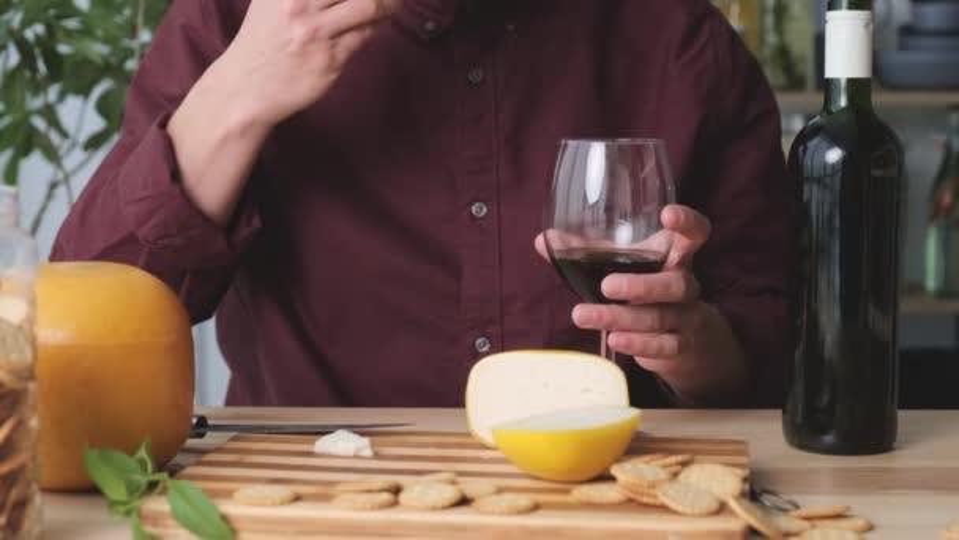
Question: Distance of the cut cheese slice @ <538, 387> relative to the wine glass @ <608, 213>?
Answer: roughly 0.13 m

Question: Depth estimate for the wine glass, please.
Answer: roughly 1.48 m

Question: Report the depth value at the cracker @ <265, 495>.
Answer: roughly 1.35 m

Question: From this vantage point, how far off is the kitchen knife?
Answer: roughly 1.56 m

